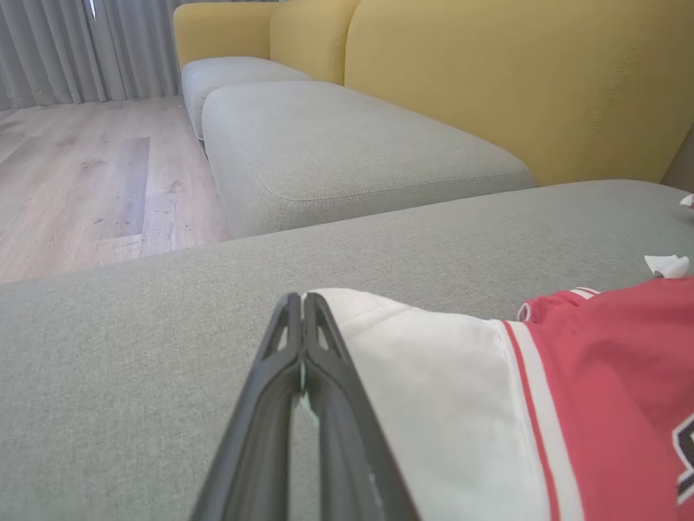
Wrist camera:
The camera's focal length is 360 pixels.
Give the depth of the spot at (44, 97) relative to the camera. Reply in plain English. Approximately 2.62 metres.
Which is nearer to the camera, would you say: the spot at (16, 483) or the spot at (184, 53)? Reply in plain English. Pretty sure it's the spot at (16, 483).
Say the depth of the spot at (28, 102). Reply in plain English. The camera is 2.59 metres from the spot at (28, 102).
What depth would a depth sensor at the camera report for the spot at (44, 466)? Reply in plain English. Estimated at 0.15 metres.
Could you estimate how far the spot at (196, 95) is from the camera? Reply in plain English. About 1.51 metres from the camera.
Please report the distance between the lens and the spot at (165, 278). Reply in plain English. Approximately 0.30 metres.
